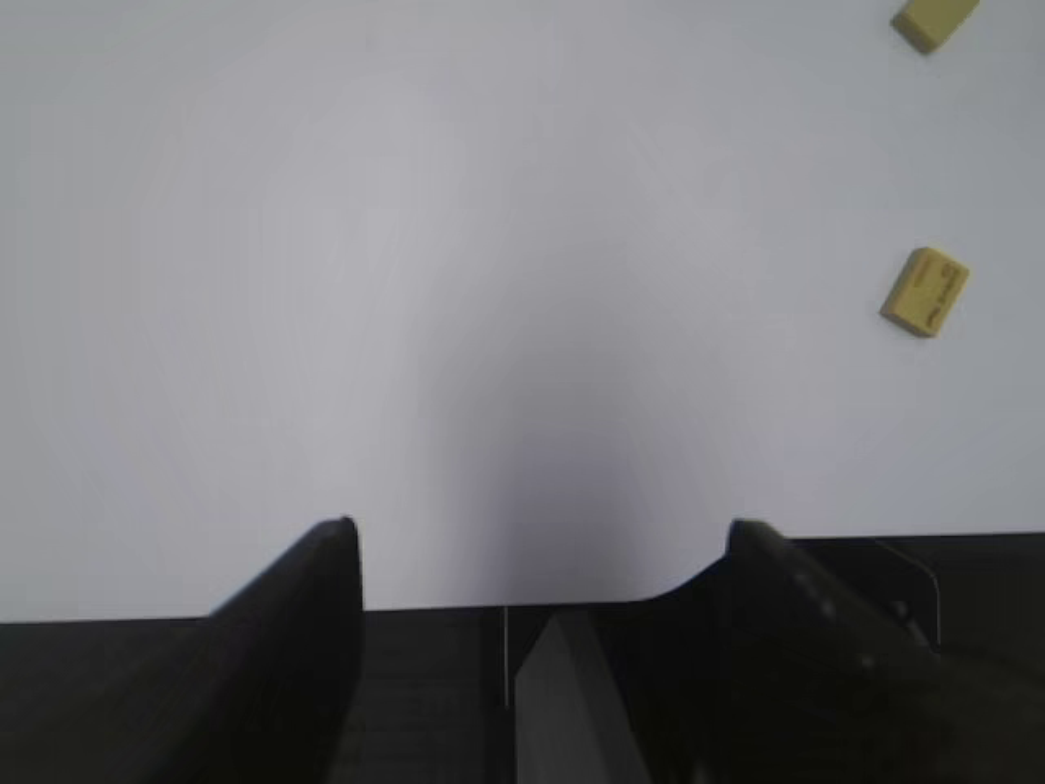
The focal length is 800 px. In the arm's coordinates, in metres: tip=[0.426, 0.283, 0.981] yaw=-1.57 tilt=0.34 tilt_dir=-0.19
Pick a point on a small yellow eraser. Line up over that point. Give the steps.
Small yellow eraser: at (926, 289)
Where the gripper would land: (495, 425)
Gap right in the image ≈ 0.174 m
Gap up in the image ≈ 0.056 m
Image right, in the arm's axes = (cos(yaw), sin(yaw)) = (cos(-1.57), sin(-1.57)) = (0.001, -1.000)
Image up, in the arm's axes = (-sin(yaw), cos(yaw)) = (1.000, 0.001)
Move = gap right * image right + gap up * image up = 0.174 * (0.001, -1.000) + 0.056 * (1.000, 0.001) = (0.056, -0.174) m
Target = tip + move = (0.426, 0.283) + (0.056, -0.174) = (0.482, 0.109) m
Distance to move = sqrt(0.056^2 + (-0.174)^2) = 0.183 m
Lined up before the move (within 0.02 m)? 0.183 >= 0.02, so no
